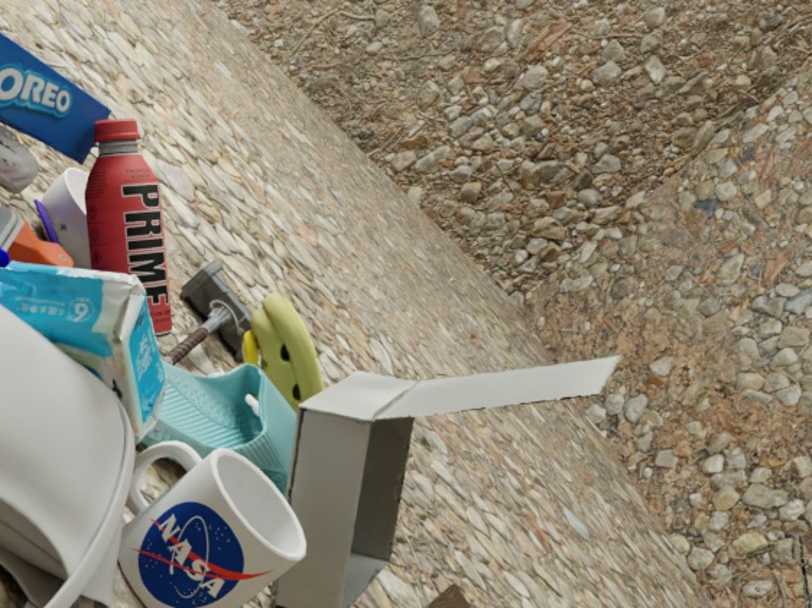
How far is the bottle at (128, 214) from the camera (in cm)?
107.7
